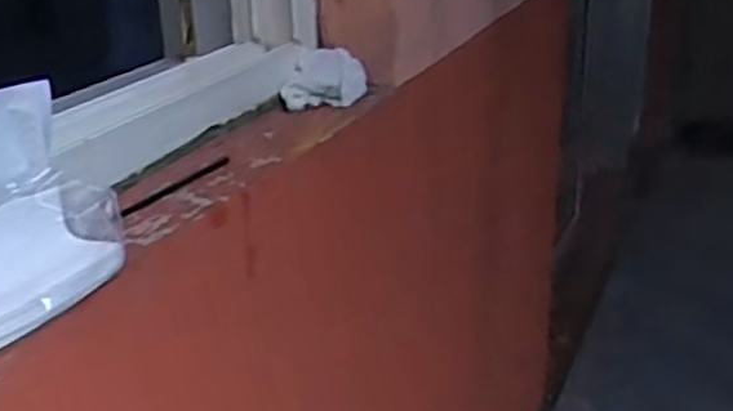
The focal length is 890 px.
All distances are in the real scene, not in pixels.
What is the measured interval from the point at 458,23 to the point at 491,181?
0.446 metres

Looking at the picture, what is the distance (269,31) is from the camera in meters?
1.038

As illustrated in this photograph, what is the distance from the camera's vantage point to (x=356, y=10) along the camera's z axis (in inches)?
41.51

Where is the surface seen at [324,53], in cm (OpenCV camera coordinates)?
(-5.2, -17.5, 104.4)

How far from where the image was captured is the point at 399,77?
1.092 m

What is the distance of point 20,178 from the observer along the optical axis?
53.5cm

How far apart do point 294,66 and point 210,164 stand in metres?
0.247

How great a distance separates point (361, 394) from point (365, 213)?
348mm

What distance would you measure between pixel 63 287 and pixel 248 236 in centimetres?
26.3

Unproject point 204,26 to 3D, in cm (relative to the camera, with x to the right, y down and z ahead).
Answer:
(-20.5, -22.6, 111.2)

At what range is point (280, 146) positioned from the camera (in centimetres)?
86.4

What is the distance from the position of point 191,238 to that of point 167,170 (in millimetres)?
115

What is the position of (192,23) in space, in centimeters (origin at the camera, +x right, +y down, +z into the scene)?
(-22.5, -23.6, 114.1)

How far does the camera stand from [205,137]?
85.8 cm

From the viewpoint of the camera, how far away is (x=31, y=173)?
54.0 centimetres

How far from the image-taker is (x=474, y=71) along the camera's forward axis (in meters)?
1.422

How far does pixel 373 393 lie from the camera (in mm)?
1544
